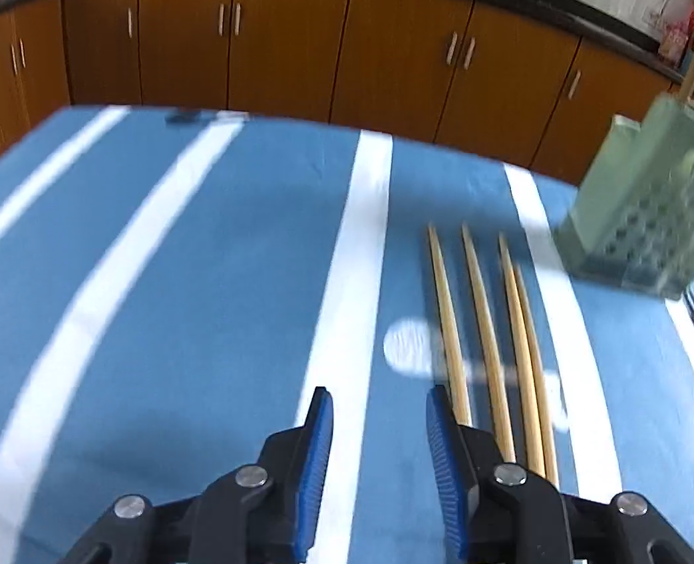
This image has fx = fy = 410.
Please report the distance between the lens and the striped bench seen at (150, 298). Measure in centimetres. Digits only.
20.0
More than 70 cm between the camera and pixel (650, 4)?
yes
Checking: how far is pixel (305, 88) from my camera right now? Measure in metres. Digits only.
1.324
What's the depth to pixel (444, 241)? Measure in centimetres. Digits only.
26.6
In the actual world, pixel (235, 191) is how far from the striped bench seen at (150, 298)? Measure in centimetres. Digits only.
10.6
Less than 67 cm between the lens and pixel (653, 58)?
no
